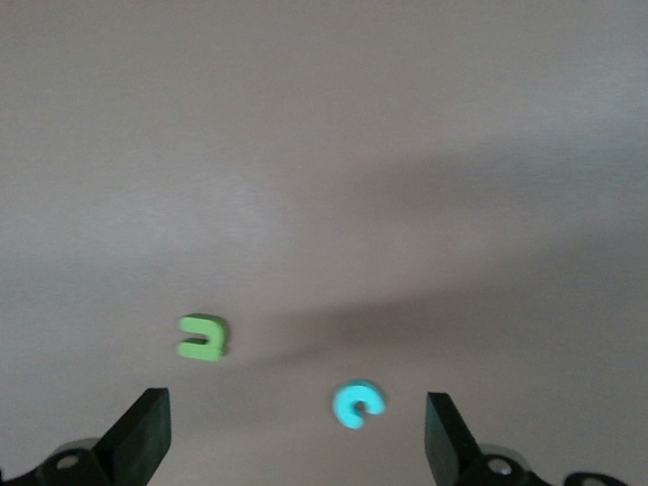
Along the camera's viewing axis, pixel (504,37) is 22.7 cm out.
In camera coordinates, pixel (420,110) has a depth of 23.2 cm.
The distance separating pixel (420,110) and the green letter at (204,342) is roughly 17.6 cm.
